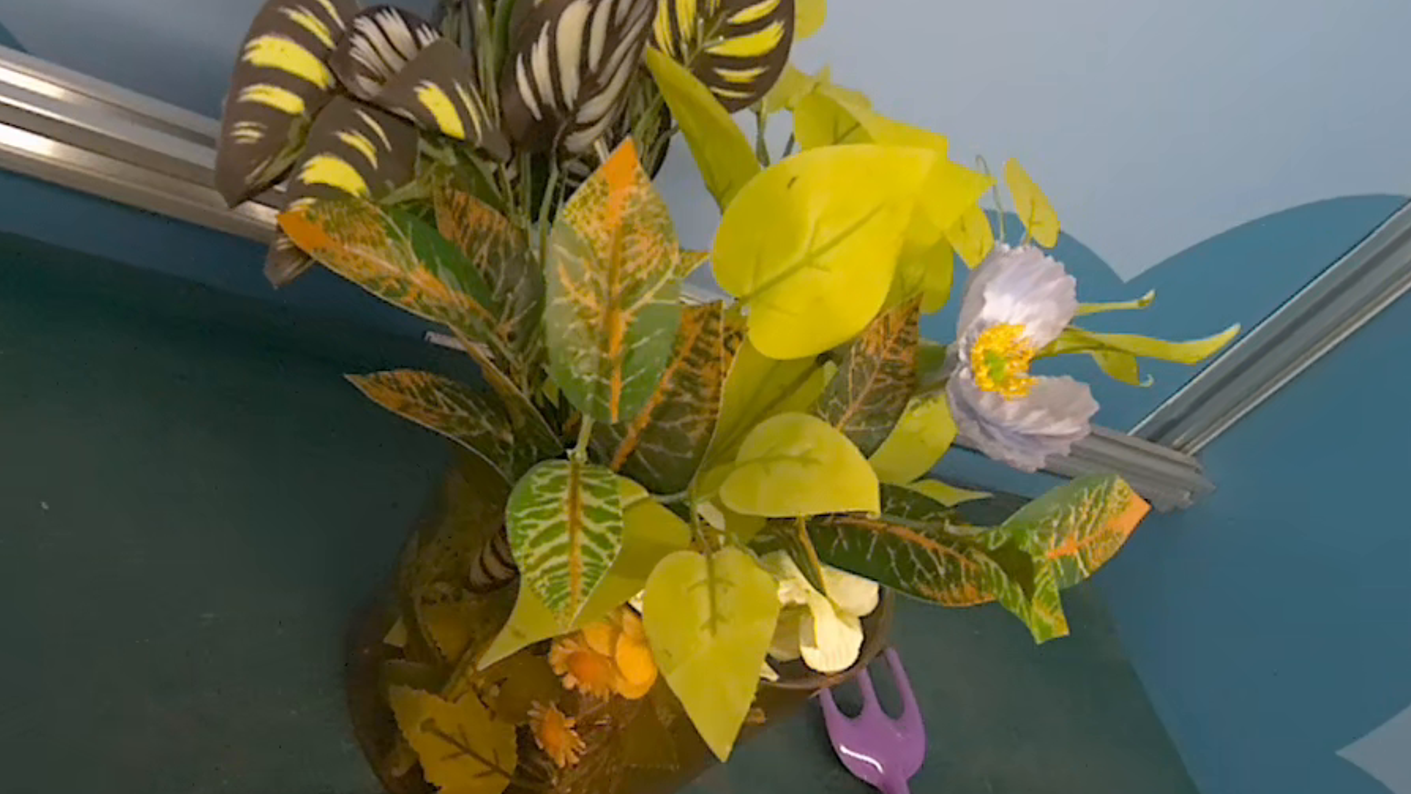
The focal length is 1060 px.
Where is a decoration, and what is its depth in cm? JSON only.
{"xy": [690, 509], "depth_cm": 28.3}
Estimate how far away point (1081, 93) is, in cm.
57.2
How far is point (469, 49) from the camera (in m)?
0.292
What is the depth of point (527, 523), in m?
0.242
